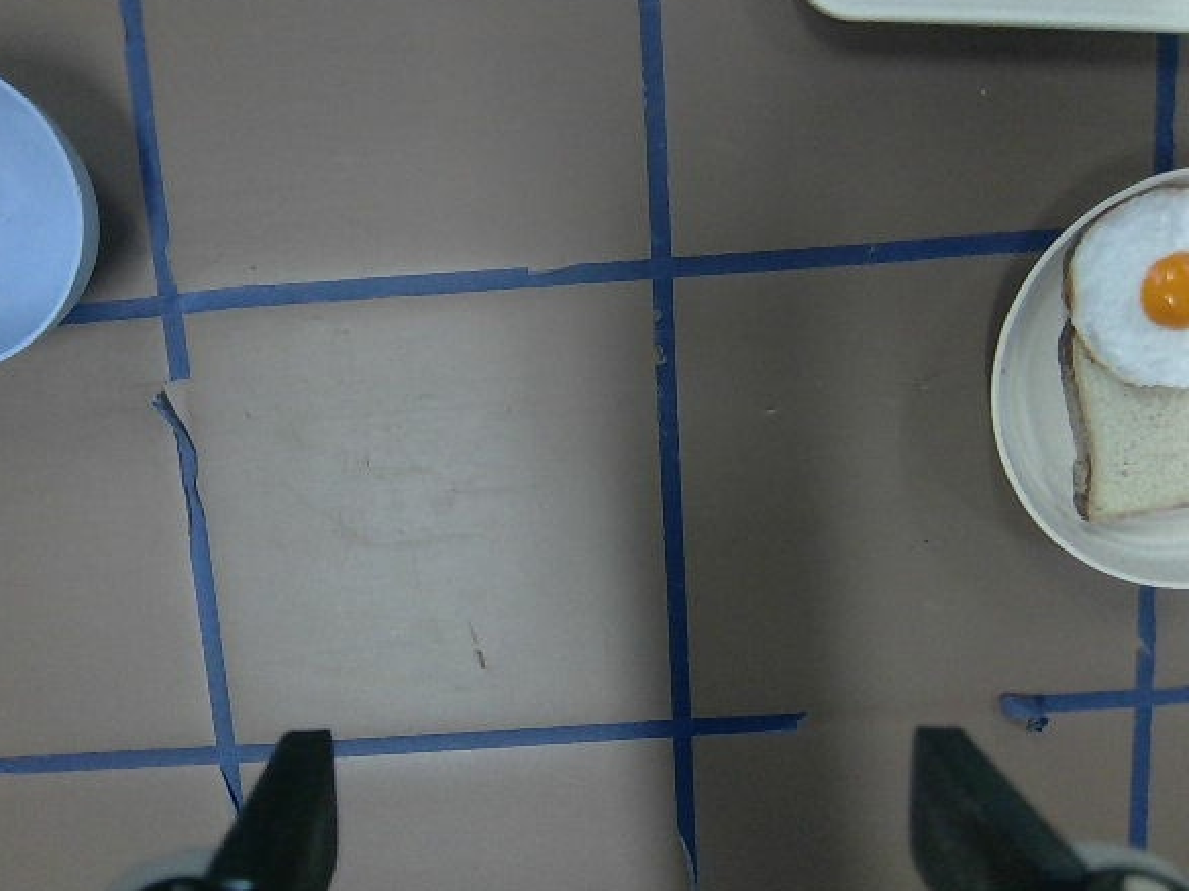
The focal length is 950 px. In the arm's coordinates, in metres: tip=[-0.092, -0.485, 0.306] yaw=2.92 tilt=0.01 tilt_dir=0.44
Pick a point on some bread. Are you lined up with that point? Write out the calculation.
Bread: pixel (1128, 429)
Where the gripper would land: (574, 454)
Error right in the picture: about 0.263 m
Error up in the picture: about 0.010 m
Picture right, in the arm's axes = (cos(yaw), sin(yaw)) = (cos(2.92), sin(2.92)) = (-0.976, 0.220)
Picture up, in the arm's axes = (-sin(yaw), cos(yaw)) = (-0.220, -0.976)
Move = error right * picture right + error up * picture up = 0.263 * (-0.976, 0.220) + 0.010 * (-0.220, -0.976) = (-0.259, 0.048) m
Target = tip + move = (-0.092, -0.485) + (-0.259, 0.048) = (-0.351, -0.437) m
Length of the move = sqrt((-0.259)^2 + 0.048^2) = 0.263 m
Lined up (within 0.02 m)? 0.263 >= 0.02, so no
